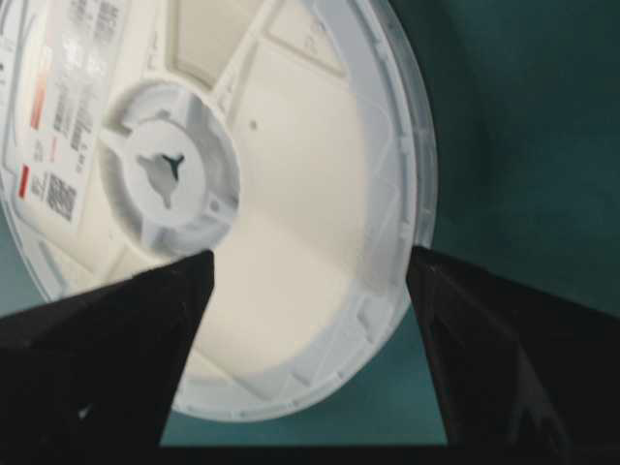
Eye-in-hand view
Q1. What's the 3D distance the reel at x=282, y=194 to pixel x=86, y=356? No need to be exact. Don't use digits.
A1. Ten centimetres.

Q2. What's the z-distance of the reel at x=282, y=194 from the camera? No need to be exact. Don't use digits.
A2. Eighteen centimetres.

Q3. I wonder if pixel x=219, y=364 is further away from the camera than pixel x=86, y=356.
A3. Yes.

